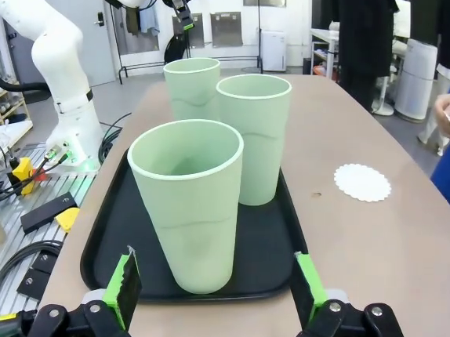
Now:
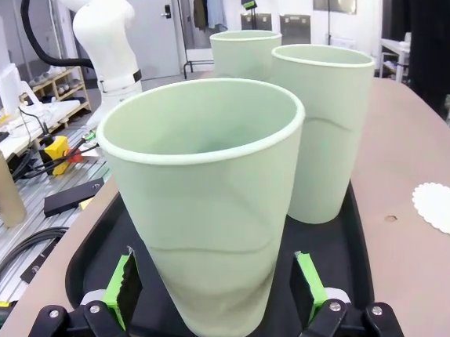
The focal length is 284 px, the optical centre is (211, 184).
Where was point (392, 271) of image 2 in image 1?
[320, 232]
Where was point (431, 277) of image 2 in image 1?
[352, 233]
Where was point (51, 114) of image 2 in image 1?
[8, 137]
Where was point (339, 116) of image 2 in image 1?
[266, 130]
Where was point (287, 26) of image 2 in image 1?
[218, 23]
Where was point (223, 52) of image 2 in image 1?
[175, 82]
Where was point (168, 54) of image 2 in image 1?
[103, 61]
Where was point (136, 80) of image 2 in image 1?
[89, 99]
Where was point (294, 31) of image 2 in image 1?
[225, 27]
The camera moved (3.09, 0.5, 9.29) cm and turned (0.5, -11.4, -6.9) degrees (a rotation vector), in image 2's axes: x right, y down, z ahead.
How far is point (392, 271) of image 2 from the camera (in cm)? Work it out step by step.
Match in image 1: (320, 232)
Lens distortion: too large to triangulate
Depth ≈ 21.3 cm
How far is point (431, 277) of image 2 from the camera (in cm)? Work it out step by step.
Match in image 1: (352, 233)
Lens distortion: too large to triangulate
Depth ≈ 19.8 cm
